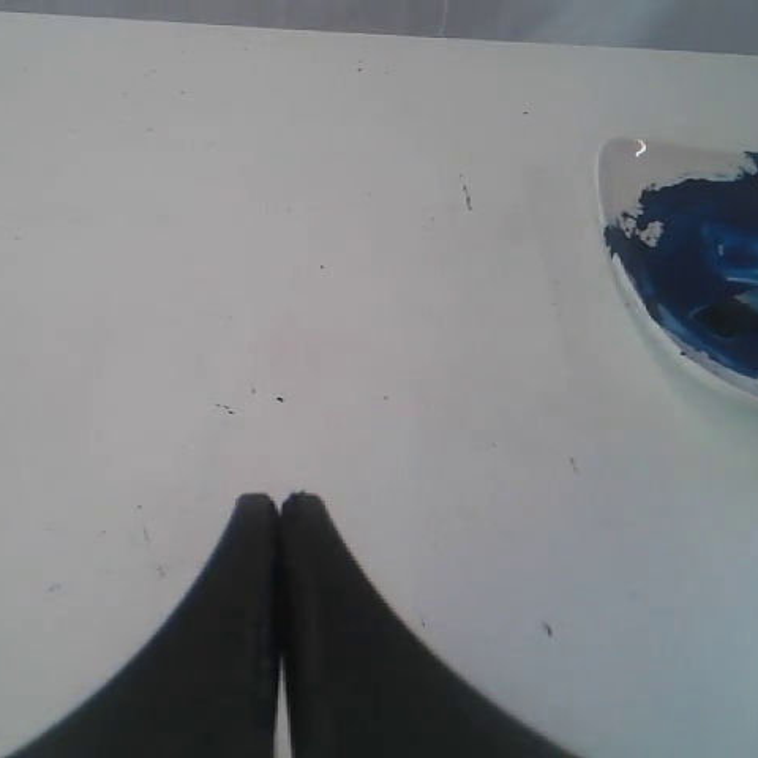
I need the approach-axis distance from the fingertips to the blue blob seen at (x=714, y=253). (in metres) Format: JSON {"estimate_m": 0.29}
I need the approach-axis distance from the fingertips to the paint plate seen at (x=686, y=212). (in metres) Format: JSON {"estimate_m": 0.33}
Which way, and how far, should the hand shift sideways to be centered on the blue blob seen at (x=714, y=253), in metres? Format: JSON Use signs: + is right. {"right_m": 0.23}
